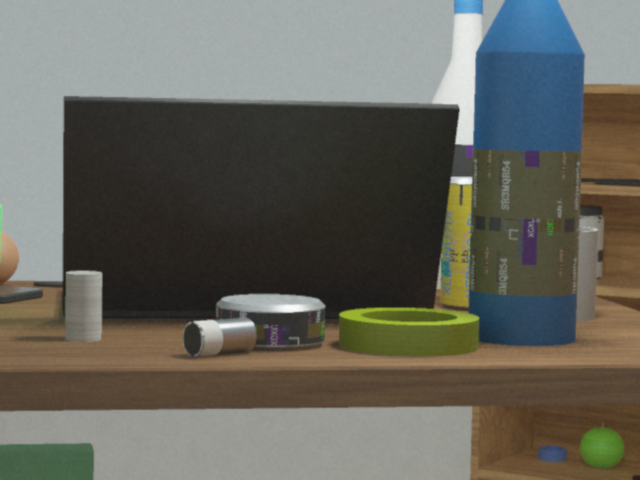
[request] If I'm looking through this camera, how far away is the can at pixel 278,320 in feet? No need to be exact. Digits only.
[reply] 4
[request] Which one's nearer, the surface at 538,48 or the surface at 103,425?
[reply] surface at 538,48
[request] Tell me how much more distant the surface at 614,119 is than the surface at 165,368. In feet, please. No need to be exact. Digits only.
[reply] 6
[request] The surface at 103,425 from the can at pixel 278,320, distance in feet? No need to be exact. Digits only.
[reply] 10
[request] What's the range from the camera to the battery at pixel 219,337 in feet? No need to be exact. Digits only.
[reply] 4
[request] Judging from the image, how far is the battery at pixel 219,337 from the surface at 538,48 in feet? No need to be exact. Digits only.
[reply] 1
